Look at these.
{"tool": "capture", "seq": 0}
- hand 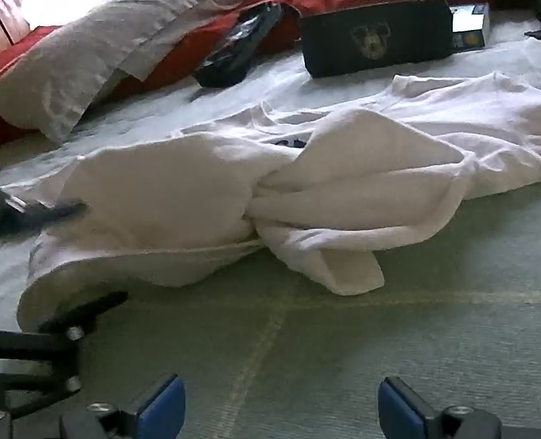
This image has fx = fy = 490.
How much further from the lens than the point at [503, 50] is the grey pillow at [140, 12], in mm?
413 mm
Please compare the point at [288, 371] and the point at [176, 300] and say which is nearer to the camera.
the point at [288, 371]
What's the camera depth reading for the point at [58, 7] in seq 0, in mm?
1992 mm
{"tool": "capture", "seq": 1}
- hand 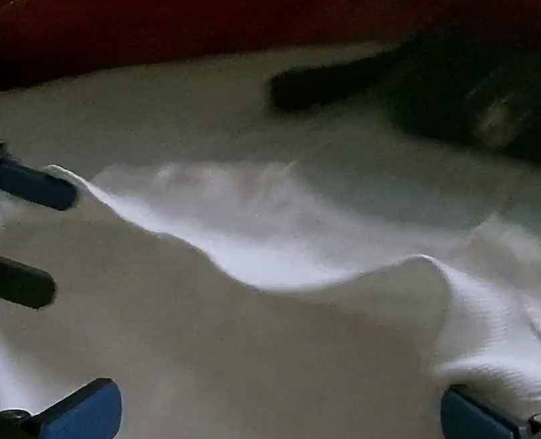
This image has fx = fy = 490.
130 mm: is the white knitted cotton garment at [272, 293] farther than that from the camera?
yes
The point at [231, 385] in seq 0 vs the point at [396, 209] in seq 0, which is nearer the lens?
the point at [231, 385] in seq 0
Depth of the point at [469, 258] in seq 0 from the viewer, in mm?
239 mm
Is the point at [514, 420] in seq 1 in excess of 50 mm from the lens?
yes
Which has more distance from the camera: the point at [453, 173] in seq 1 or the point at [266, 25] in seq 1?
the point at [266, 25] in seq 1
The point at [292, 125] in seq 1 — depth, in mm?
483 mm
